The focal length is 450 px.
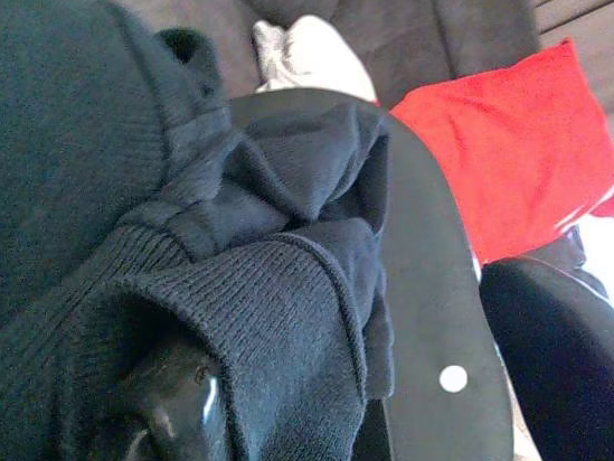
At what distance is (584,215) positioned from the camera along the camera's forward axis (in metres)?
0.911

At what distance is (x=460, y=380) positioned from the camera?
0.379 meters

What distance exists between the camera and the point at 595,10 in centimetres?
110.3

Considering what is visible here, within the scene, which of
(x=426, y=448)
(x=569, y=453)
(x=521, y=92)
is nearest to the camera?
(x=569, y=453)

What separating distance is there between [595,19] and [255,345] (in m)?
1.365

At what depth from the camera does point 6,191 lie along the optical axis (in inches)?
2.80

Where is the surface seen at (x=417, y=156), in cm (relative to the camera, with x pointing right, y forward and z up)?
(9.8, 40.5, 6.6)

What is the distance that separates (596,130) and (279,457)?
1.014 m

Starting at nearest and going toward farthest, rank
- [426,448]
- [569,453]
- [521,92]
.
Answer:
1. [569,453]
2. [426,448]
3. [521,92]

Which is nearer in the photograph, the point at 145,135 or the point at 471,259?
the point at 145,135

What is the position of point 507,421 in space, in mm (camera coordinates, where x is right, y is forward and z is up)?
(172, 387, -164)

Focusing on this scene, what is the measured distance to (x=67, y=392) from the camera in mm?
58

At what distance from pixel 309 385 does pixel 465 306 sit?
344mm

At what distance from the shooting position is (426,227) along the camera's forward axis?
15.64 inches

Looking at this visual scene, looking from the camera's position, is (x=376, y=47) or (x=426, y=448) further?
(x=376, y=47)

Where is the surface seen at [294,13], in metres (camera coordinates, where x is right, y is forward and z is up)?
(-0.025, 0.925, 0.441)

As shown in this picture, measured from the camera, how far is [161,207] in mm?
82

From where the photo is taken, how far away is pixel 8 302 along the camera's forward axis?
0.070 m

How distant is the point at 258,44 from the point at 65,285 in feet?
2.592

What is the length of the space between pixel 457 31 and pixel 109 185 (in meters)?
1.062

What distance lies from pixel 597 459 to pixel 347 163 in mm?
103

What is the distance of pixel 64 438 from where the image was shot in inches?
2.25
